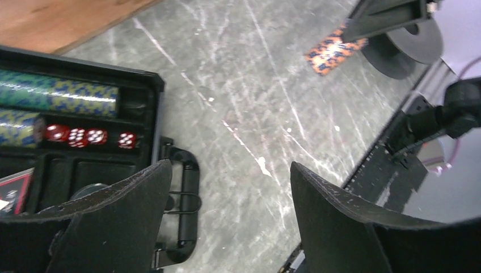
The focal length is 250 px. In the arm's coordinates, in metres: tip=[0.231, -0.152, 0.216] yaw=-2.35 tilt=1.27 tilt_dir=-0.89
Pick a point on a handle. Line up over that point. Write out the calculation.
Handle: pixel (184, 193)
Where the gripper would land: (187, 199)
Gap right in the picture ≈ -0.006 m
Gap up in the picture ≈ 0.007 m
Picture right, in the arm's axes = (cos(yaw), sin(yaw)) = (cos(-2.35), sin(-2.35)) = (-0.703, -0.711)
Picture up, in the arm's axes = (-sin(yaw), cos(yaw)) = (0.711, -0.703)
Move = gap right * picture right + gap up * picture up = -0.006 * (-0.703, -0.711) + 0.007 * (0.711, -0.703) = (0.009, -0.001) m
Target = tip + move = (0.231, -0.152) + (0.009, -0.001) = (0.240, -0.153) m
Distance to move = sqrt(0.009^2 + (-0.001)^2) = 0.009 m
Lined up to begin with (within 0.02 m)? 0.009 < 0.02, so yes
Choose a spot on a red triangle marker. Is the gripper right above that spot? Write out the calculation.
Red triangle marker: pixel (12, 186)
Where the gripper would land: (187, 199)
Gap right in the picture ≈ -0.187 m
Gap up in the picture ≈ 0.004 m
Picture right, in the arm's axes = (cos(yaw), sin(yaw)) = (cos(-2.35), sin(-2.35)) = (-0.703, -0.711)
Picture up, in the arm's axes = (-sin(yaw), cos(yaw)) = (0.711, -0.703)
Move = gap right * picture right + gap up * picture up = -0.187 * (-0.703, -0.711) + 0.004 * (0.711, -0.703) = (0.134, 0.130) m
Target = tip + move = (0.231, -0.152) + (0.134, 0.130) = (0.365, -0.022) m
Distance to move = sqrt(0.134^2 + 0.130^2) = 0.187 m
Lined up (within 0.02 m)? 0.187 >= 0.02, so no
